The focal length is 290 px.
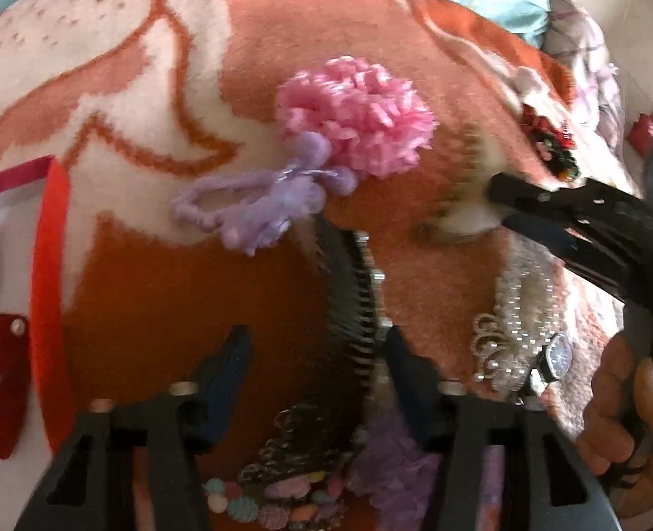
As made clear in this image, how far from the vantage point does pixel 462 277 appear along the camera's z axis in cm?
15.5

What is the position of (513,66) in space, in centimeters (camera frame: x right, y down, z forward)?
(30.8, -31.5, 31.9)

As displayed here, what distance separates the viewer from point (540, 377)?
0.453ft

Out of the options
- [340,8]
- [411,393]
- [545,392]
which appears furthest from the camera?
[340,8]

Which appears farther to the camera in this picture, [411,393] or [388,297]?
[388,297]

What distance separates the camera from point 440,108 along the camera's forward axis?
0.202 meters

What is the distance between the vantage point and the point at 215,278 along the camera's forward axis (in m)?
0.134

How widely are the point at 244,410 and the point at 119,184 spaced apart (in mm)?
135

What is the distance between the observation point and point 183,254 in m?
0.132

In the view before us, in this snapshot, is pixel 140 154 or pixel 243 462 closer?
pixel 243 462

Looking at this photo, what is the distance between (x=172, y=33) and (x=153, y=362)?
24.6cm

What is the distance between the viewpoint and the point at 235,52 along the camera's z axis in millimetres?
177

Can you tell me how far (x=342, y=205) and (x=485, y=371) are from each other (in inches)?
4.78

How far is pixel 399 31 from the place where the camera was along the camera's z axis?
0.767ft

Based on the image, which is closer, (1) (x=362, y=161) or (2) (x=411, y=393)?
(2) (x=411, y=393)

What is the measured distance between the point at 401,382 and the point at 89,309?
13.6 cm

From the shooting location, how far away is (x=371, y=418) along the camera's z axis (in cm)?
10.6

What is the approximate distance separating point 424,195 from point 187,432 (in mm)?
170

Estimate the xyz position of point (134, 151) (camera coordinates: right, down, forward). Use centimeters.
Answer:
(-11.3, -6.7, 13.7)

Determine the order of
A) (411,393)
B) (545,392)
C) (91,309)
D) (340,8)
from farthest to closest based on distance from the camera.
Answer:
1. (340,8)
2. (545,392)
3. (91,309)
4. (411,393)

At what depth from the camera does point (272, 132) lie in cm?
17.3

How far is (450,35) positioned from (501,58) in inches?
4.57

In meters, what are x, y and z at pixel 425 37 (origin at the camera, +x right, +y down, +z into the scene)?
(0.118, -0.261, 0.249)
